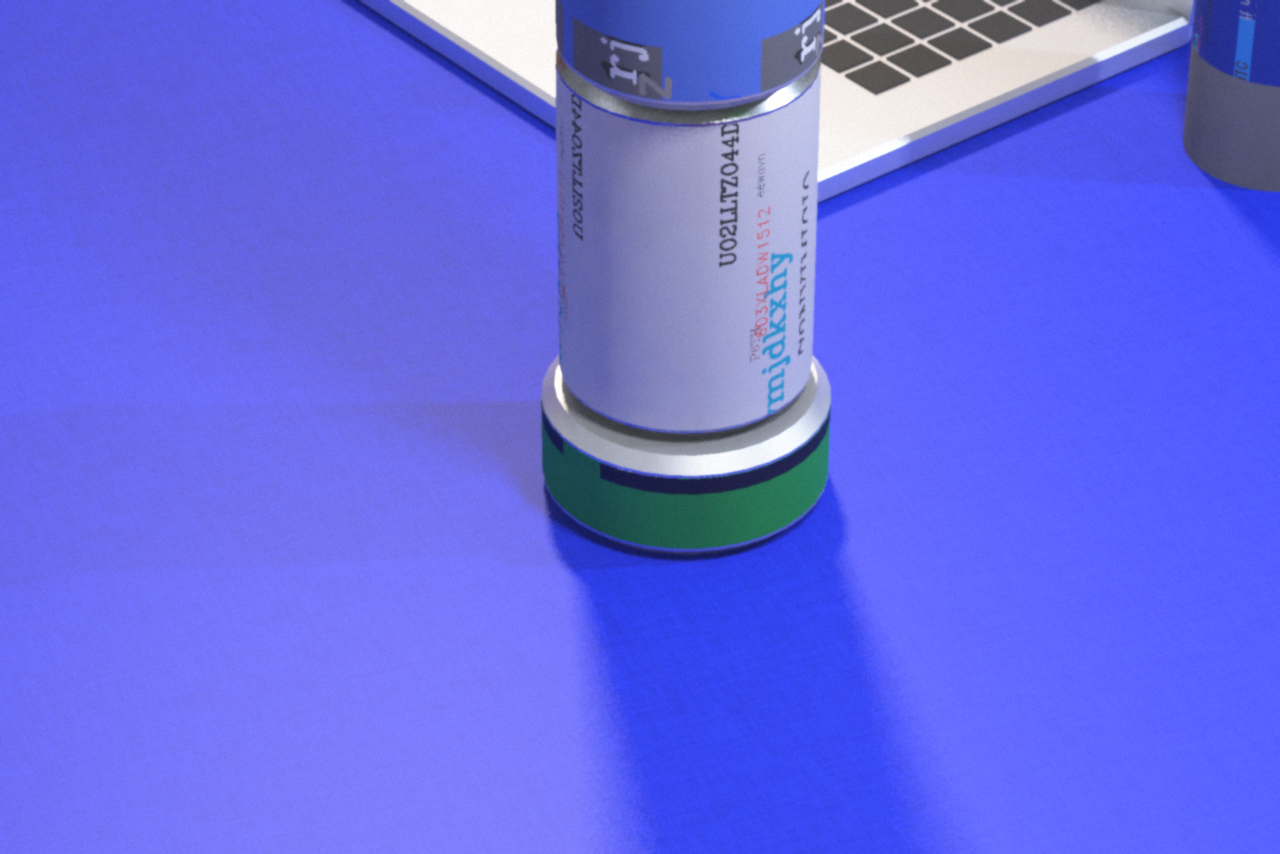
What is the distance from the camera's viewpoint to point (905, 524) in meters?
1.141

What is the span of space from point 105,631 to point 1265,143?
0.430m

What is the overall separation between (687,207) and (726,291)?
3.1cm

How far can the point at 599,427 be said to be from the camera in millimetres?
1120

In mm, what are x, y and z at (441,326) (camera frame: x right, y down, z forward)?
(-63, -32, 1227)

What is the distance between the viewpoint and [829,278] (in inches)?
49.22

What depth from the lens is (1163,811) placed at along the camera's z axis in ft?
3.395

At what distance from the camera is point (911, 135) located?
4.271 ft

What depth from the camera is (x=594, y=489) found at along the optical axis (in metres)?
1.122

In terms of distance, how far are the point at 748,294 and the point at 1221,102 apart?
0.264m

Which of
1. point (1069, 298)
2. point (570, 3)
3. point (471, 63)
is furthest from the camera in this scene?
point (471, 63)

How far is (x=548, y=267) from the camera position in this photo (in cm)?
125.5

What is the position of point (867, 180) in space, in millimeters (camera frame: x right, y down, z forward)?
(76, -82, 1296)

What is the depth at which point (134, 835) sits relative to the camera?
1026mm

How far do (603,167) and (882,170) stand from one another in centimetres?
24.7

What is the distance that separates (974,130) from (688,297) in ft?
0.866

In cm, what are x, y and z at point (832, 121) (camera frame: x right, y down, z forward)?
(6.5, -10.3, 130.8)

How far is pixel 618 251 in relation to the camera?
1082 millimetres

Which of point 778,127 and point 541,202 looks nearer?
point 778,127

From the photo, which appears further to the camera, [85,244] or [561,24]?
[85,244]

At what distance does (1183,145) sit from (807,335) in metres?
0.249

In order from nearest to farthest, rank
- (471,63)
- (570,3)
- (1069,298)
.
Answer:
(570,3)
(1069,298)
(471,63)
